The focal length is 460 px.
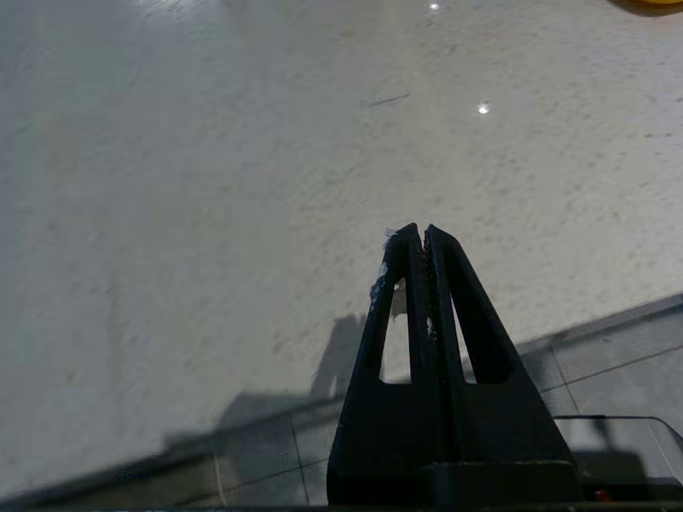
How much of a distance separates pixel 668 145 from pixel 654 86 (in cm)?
4.3

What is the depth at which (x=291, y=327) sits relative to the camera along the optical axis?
0.209m

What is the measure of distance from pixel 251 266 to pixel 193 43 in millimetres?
155

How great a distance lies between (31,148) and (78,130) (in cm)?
2.5

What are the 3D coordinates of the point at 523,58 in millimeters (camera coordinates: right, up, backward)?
(109, 118, -270)

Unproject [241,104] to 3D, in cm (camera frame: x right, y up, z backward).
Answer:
(-5.5, 8.5, -26.6)

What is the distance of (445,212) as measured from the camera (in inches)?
9.00

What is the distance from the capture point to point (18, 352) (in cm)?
21.3

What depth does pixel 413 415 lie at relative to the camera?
0.078m

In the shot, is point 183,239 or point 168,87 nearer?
point 183,239

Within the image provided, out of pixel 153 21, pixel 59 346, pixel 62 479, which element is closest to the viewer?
pixel 62 479

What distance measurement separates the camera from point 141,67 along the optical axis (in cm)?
28.1

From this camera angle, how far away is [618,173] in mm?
233

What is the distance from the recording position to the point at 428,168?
24.1 centimetres

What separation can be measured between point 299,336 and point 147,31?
217 mm

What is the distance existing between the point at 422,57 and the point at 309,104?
2.93 inches

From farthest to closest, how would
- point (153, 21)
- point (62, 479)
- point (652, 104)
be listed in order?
point (153, 21) → point (652, 104) → point (62, 479)

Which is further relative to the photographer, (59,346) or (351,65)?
(351,65)

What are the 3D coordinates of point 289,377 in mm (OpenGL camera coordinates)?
(-21, -52, -200)

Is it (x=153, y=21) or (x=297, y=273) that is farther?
(x=153, y=21)

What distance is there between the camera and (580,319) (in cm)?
20.2

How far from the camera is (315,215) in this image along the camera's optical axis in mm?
233

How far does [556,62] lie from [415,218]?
5.45 inches
